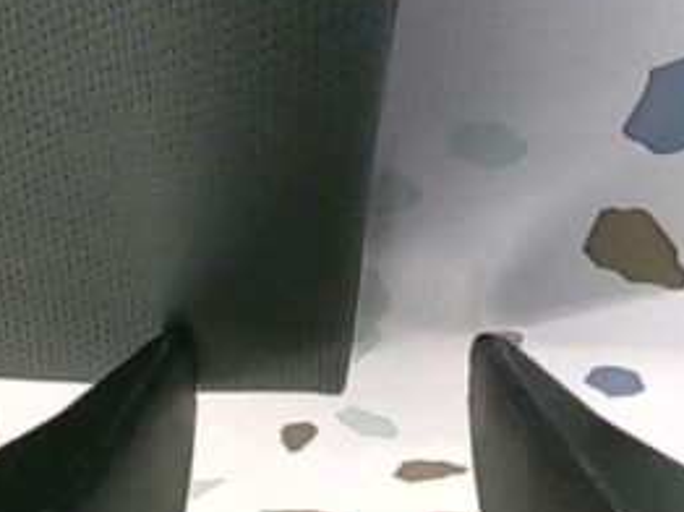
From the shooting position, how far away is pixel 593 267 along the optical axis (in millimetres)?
144

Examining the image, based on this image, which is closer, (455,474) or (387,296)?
(387,296)

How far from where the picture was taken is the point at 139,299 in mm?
146

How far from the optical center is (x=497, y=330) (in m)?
0.16

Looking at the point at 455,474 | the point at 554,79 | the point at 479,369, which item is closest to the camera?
the point at 554,79

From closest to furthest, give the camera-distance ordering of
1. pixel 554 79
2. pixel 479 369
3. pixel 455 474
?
pixel 554 79 < pixel 479 369 < pixel 455 474

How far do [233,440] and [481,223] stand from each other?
2.81 inches

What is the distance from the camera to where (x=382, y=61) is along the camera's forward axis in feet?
0.38

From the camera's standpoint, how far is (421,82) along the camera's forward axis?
0.12 metres

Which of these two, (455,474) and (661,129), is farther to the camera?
(455,474)

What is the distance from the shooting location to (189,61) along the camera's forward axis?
114 millimetres

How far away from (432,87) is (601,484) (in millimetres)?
53

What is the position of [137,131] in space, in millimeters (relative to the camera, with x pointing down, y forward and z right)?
(-15, 123, -25)

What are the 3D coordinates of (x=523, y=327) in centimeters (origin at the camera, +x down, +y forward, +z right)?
(1.1, 15.6, 2.7)

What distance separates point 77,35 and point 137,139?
0.01 m

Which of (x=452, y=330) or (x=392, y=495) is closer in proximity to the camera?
(x=452, y=330)

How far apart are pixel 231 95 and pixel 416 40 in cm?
2.2

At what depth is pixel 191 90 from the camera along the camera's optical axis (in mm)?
117

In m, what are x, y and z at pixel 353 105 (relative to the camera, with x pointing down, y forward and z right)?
(-0.017, 0.118, 0.001)

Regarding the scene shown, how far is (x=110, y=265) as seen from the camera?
5.56 inches

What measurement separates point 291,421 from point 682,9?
100 millimetres

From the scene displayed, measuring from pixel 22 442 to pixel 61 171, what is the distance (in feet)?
0.13

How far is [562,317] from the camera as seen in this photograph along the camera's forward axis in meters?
0.15
